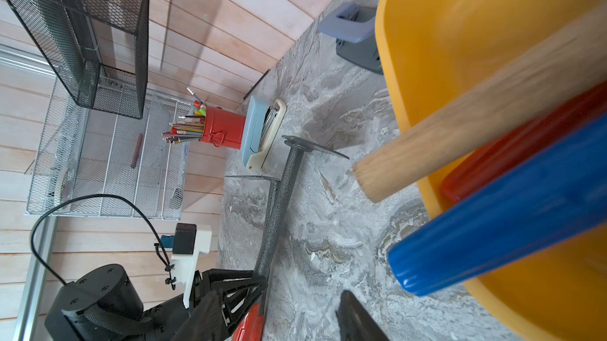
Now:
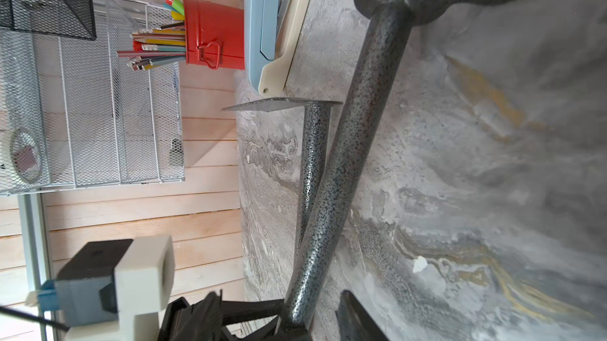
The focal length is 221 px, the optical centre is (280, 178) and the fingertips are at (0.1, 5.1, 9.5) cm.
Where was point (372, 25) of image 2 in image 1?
[290, 152]
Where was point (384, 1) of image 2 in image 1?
[293, 146]
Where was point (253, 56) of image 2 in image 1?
[246, 149]
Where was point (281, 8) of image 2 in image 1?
[263, 129]
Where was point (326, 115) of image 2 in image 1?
[280, 187]
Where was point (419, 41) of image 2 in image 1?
[314, 164]
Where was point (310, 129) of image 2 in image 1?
[272, 192]
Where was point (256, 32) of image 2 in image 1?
[249, 137]
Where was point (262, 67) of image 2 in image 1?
[250, 155]
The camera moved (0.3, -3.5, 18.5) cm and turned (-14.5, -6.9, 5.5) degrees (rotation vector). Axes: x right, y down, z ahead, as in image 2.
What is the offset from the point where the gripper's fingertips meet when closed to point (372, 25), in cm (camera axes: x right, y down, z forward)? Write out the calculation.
In image 1: (290, 152)
Lens distortion: small, but non-square pixels can throw off triangulation
Depth by eye ~ 10.6 cm
Right of the camera ~ 4.4 cm
Down from the camera ~ -6.9 cm
From the fingertips = (right, down, depth) - fingertips = (4.4, -6.9, 10.6) - (0.1, 5.1, 9.5) = (4.3, -12.0, 1.1) cm
Between the fingers? no
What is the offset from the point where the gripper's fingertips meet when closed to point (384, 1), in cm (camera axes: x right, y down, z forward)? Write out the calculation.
In image 1: (293, 146)
Lens distortion: small, but non-square pixels can throw off triangulation
Depth by eye ~ 10.2 cm
Right of the camera ~ 4.8 cm
Down from the camera ~ -7.7 cm
From the fingertips = (right, down, depth) - fingertips = (4.8, -7.7, 10.2) - (0.1, 5.1, 9.5) = (4.7, -12.8, 0.7) cm
Between the fingers? no
